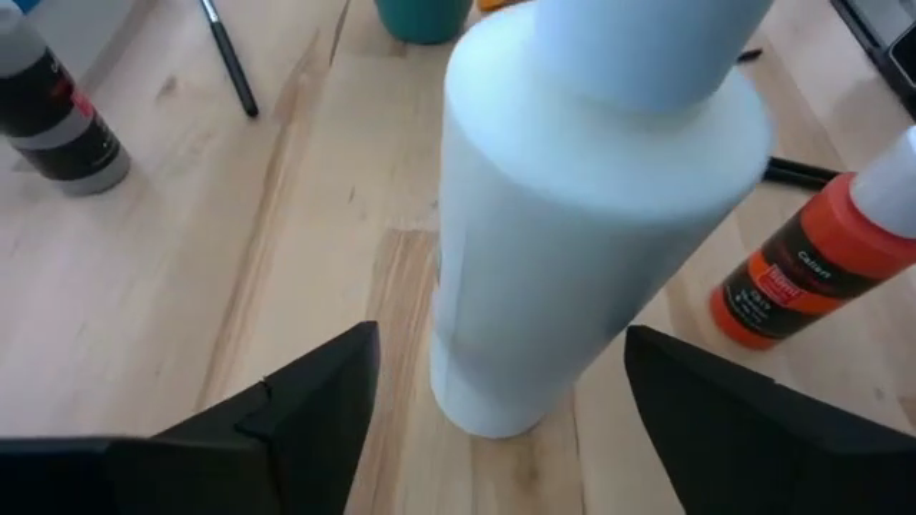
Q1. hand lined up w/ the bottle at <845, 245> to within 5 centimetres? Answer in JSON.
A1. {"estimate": false}

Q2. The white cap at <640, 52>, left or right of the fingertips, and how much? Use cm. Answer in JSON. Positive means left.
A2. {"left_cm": -1.0}

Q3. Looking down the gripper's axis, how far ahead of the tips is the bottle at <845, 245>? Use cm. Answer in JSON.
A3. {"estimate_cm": 3.9}

